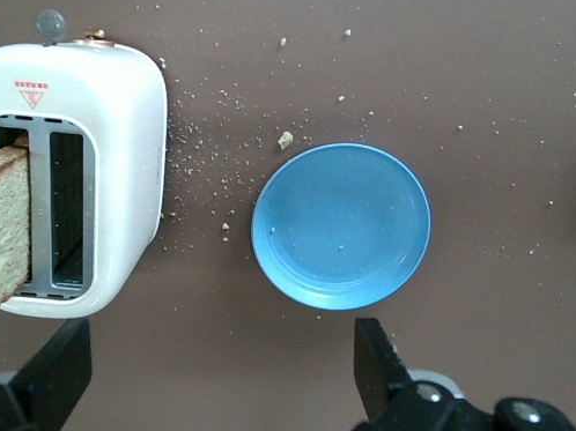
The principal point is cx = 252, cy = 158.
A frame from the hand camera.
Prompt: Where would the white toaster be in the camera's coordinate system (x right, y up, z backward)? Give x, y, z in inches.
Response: (-4.7, 1.6, -12.7)

